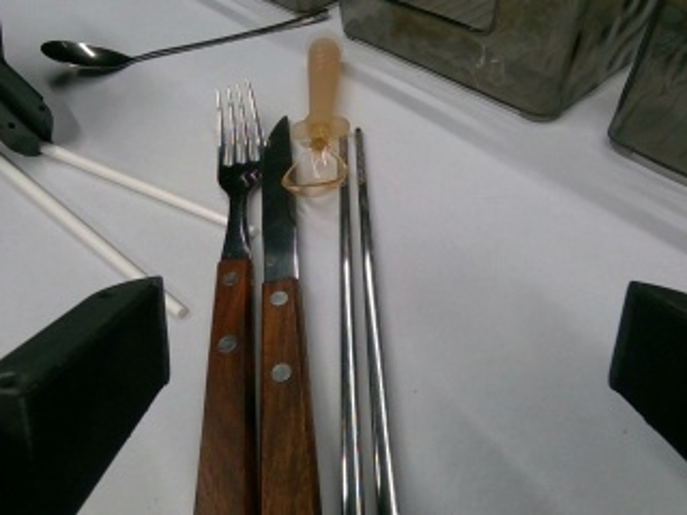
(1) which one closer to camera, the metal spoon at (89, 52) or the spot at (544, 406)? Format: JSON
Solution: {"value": "spot at (544, 406)"}
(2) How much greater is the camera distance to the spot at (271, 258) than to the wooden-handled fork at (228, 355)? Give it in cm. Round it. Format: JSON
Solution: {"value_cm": 3}
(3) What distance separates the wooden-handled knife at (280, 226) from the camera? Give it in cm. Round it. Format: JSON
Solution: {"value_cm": 18}
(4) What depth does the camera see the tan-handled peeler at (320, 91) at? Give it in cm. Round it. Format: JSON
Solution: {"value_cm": 23}
